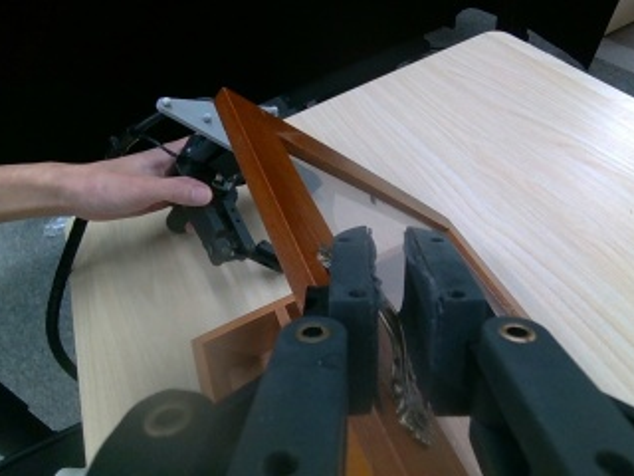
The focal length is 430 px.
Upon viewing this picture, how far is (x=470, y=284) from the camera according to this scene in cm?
7.9

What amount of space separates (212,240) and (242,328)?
0.246 feet

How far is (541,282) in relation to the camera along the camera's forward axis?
1.078ft

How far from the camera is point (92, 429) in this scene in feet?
1.10

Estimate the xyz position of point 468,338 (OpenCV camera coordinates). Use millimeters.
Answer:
(27, 18, 76)

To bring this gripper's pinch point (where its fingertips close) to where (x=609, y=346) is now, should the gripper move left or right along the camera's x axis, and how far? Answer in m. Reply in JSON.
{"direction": "right", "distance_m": 0.188}

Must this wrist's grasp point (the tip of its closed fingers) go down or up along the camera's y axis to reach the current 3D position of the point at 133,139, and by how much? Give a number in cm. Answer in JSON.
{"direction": "up", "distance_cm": 8.9}

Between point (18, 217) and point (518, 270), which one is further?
point (18, 217)

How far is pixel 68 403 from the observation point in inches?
44.77

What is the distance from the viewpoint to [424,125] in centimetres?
47.6

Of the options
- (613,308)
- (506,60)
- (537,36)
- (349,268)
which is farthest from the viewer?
(537,36)

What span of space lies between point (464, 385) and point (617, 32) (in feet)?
7.19

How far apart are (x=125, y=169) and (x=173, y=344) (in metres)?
0.15

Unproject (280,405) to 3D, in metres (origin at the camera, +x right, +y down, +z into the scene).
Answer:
(-0.005, 0.021, 0.056)

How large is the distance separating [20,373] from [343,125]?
47.51 inches

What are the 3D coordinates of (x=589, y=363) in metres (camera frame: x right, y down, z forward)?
(0.188, 0.087, 0.282)

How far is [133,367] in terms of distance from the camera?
36.1cm

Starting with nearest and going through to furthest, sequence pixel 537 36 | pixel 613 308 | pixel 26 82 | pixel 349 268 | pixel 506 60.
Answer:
pixel 349 268, pixel 613 308, pixel 506 60, pixel 26 82, pixel 537 36

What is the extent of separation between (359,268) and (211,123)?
0.25 meters

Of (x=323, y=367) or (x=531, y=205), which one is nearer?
(x=323, y=367)

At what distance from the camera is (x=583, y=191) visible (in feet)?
1.23

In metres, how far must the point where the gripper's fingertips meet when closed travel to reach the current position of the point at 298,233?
0.04

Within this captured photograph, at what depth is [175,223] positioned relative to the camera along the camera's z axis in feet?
1.42

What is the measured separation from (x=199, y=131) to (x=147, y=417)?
0.27m

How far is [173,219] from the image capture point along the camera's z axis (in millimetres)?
431

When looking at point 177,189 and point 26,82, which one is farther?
point 26,82

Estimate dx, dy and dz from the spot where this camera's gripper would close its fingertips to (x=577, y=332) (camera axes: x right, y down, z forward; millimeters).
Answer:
(172, 62, 186)
